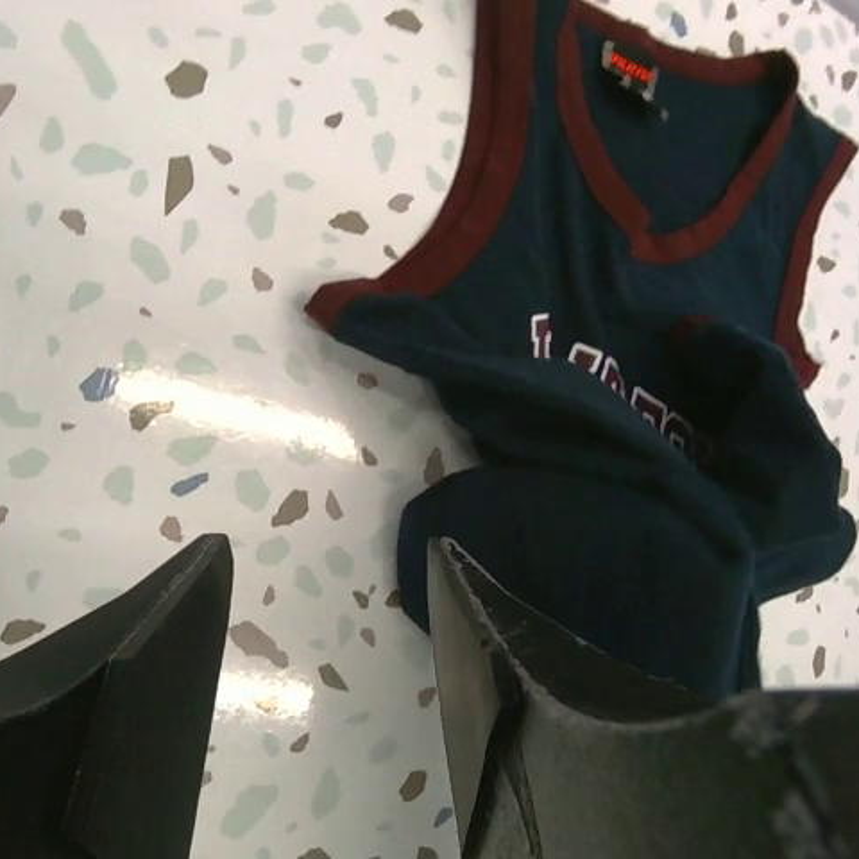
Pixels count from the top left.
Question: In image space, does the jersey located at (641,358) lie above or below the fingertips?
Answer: In the 2D image, the jersey located at (641,358) is above the fingertips.

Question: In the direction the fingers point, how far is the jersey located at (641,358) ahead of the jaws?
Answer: Roughly 21.2 centimeters.

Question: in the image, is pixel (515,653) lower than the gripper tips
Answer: Yes.

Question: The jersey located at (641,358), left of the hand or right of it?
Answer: The answer is right.

